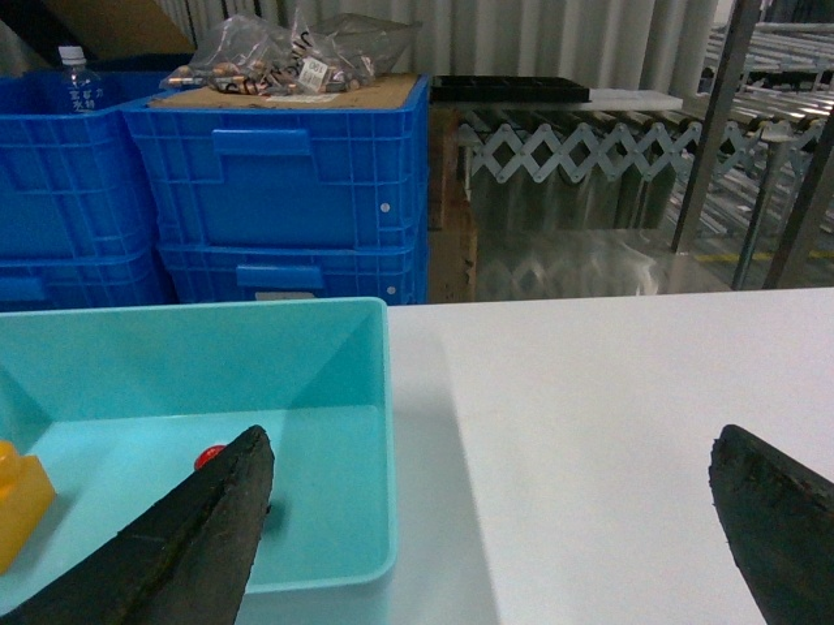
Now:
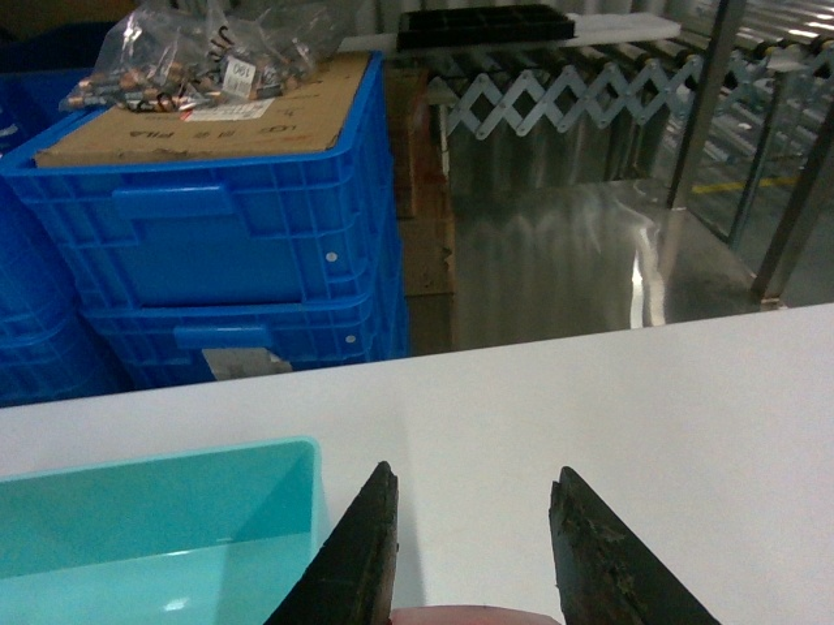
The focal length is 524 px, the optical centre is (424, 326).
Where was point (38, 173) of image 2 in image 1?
[154, 110]
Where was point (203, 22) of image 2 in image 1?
[287, 30]
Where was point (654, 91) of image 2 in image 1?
[660, 152]
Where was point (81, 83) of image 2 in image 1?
[180, 68]
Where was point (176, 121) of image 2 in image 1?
[257, 100]
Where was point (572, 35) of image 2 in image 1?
[587, 100]
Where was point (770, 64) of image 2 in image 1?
[764, 135]
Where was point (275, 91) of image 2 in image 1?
[341, 88]
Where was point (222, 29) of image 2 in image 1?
[303, 34]
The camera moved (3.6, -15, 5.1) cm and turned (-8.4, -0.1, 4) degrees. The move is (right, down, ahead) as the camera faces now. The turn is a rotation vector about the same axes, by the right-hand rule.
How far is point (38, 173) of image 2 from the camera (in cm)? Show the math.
Match in image 1: (154, 110)
Lens distortion: small
With the camera's turn undone = (154, 110) rotated by (8.4, 0.1, -4) degrees = (117, 35)
Parallax in y = 35 − 173 = -138 px
Pixels from centre = 35 − 326 = -291 px
Depth = (focal length × move down − pixels from centre × move ahead) ÷ parallax = (524 × (-15) − (-291) × 5.1) ÷ (-138) = (-7860 − (-1484.1)) ÷ (-138) = -6375.9 ÷ (-138) = 46.2 cm
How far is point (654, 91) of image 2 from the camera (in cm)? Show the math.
Match in image 1: (660, 152)
Lens distortion: small
With the camera's turn undone = (660, 152) rotated by (8.4, 0.1, -4) degrees = (660, 44)
Parallax in y = 44 − 91 = -47 px
Pixels from centre = 44 − 326 = -282 px
Depth = (focal length × move down − pixels from centre × move ahead) ÷ parallax = (524 × (-15) − (-282) × 5.1) ÷ (-47) = (-7860 − (-1438.2)) ÷ (-47) = -6421.8 ÷ (-47) = 136.6 cm
